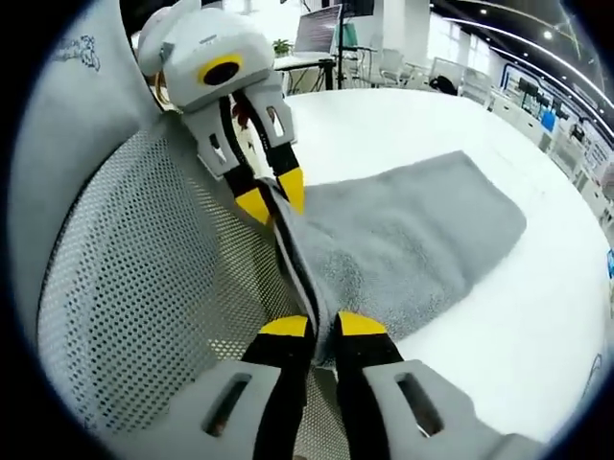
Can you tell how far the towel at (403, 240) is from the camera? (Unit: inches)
The distance between the lens and the towel at (403, 240) is 7.4 inches.
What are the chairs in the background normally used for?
They are normally used for sitting on.
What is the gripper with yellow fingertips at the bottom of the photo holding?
A grey cloth.
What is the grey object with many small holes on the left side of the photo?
It is a grey perforated basket.
